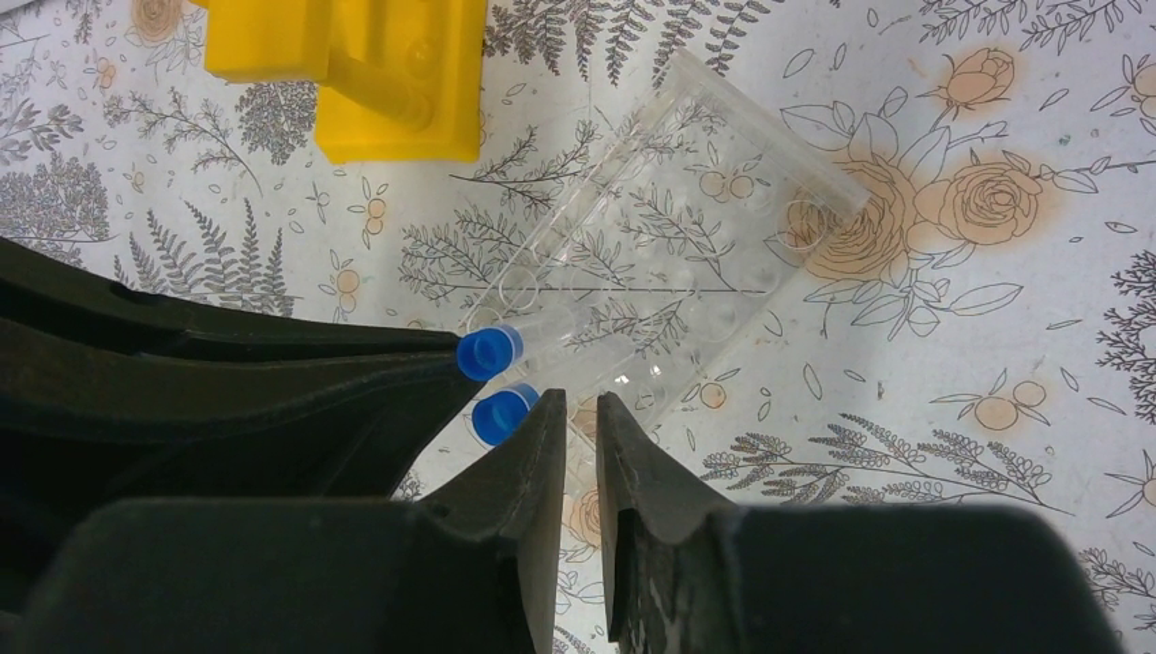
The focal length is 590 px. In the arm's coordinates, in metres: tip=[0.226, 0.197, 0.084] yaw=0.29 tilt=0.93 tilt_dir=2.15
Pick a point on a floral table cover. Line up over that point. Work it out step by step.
Floral table cover: at (937, 375)
Going straight down, the gripper lands at: (658, 381)
Error right in the picture: about 0.093 m
Error up in the picture: about 0.004 m
Picture right, in the arm's axes = (cos(yaw), sin(yaw)) = (cos(0.29), sin(0.29)) = (0.958, 0.286)
Picture up, in the arm's axes = (-sin(yaw), cos(yaw)) = (-0.286, 0.958)
Move = error right * picture right + error up * picture up = 0.093 * (0.958, 0.286) + 0.004 * (-0.286, 0.958) = (0.088, 0.030) m
New position = tip + move = (0.226, 0.197) + (0.088, 0.030) = (0.314, 0.227) m
Distance to move = sqrt(0.088^2 + 0.030^2) = 0.093 m
Lined up already (within 0.02 m)? 0.093 >= 0.02, so no
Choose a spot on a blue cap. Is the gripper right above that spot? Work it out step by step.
Blue cap: at (487, 348)
Going straight down, the gripper lands at: (658, 381)
Error right in the picture: about -0.025 m
Error up in the picture: about 0.015 m
Picture right, in the arm's axes = (cos(yaw), sin(yaw)) = (cos(0.29), sin(0.29)) = (0.958, 0.286)
Picture up, in the arm's axes = (-sin(yaw), cos(yaw)) = (-0.286, 0.958)
Move = error right * picture right + error up * picture up = -0.025 * (0.958, 0.286) + 0.015 * (-0.286, 0.958) = (-0.028, 0.007) m
New position = tip + move = (0.226, 0.197) + (-0.028, 0.007) = (0.198, 0.204) m
Distance to move = sqrt((-0.028)^2 + 0.007^2) = 0.029 m
Lined up (within 0.02 m)? 0.029 >= 0.02, so no
